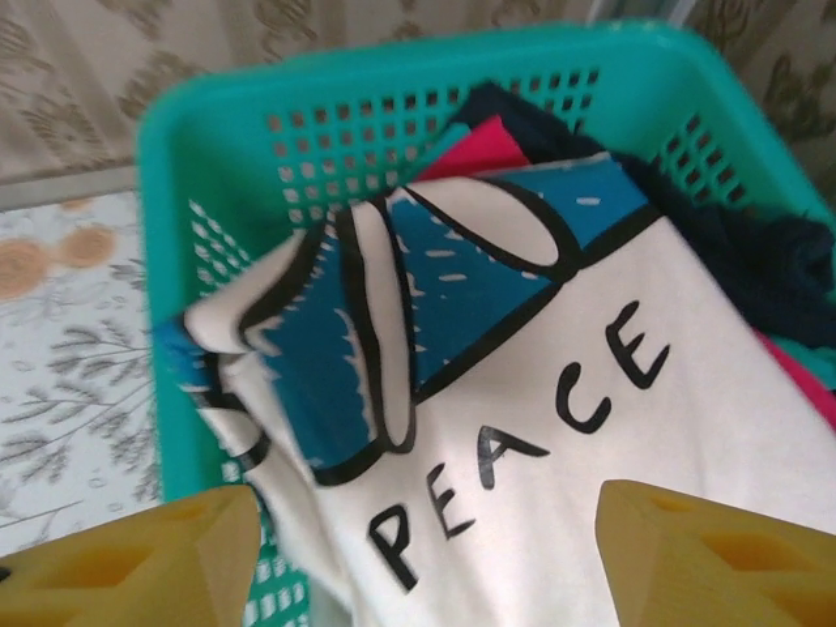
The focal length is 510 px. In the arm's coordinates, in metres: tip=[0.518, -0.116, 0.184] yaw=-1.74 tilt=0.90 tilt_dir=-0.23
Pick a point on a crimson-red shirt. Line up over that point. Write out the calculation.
Crimson-red shirt: pixel (477, 141)
Going straight down, the gripper lands at: (409, 530)
Error right in the image: about 0.032 m
Error up in the image: about 0.165 m
Image right, in the arm's axes = (cos(yaw), sin(yaw)) = (cos(-1.74), sin(-1.74)) = (-0.168, -0.986)
Image up, in the arm's axes = (-sin(yaw), cos(yaw)) = (0.986, -0.168)
Move = error right * image right + error up * image up = 0.032 * (-0.168, -0.986) + 0.165 * (0.986, -0.168) = (0.157, -0.059) m
New position = tip + move = (0.518, -0.116) + (0.157, -0.059) = (0.675, -0.175) m
Length of the move = sqrt(0.157^2 + (-0.059)^2) = 0.168 m
Lined up already (within 0.02 m)? 0.168 >= 0.02, so no
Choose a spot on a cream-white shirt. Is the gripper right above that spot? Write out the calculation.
Cream-white shirt: pixel (615, 431)
Going straight down, the gripper lands at: (409, 530)
Error right in the image: about 0.071 m
Error up in the image: about 0.030 m
Image right, in the arm's axes = (cos(yaw), sin(yaw)) = (cos(-1.74), sin(-1.74)) = (-0.168, -0.986)
Image up, in the arm's axes = (-sin(yaw), cos(yaw)) = (0.986, -0.168)
Move = error right * image right + error up * image up = 0.071 * (-0.168, -0.986) + 0.030 * (0.986, -0.168) = (0.018, -0.075) m
New position = tip + move = (0.518, -0.116) + (0.018, -0.075) = (0.536, -0.191) m
Length of the move = sqrt(0.018^2 + (-0.075)^2) = 0.077 m
Lined up (within 0.02 m)? 0.077 >= 0.02, so no
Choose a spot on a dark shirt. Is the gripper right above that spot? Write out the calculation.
Dark shirt: pixel (764, 255)
Going straight down, the gripper lands at: (409, 530)
Error right in the image: about 0.140 m
Error up in the image: about 0.098 m
Image right, in the arm's axes = (cos(yaw), sin(yaw)) = (cos(-1.74), sin(-1.74)) = (-0.168, -0.986)
Image up, in the arm's axes = (-sin(yaw), cos(yaw)) = (0.986, -0.168)
Move = error right * image right + error up * image up = 0.140 * (-0.168, -0.986) + 0.098 * (0.986, -0.168) = (0.073, -0.155) m
New position = tip + move = (0.518, -0.116) + (0.073, -0.155) = (0.591, -0.271) m
Length of the move = sqrt(0.073^2 + (-0.155)^2) = 0.171 m
Lined up (within 0.02 m)? 0.171 >= 0.02, so no
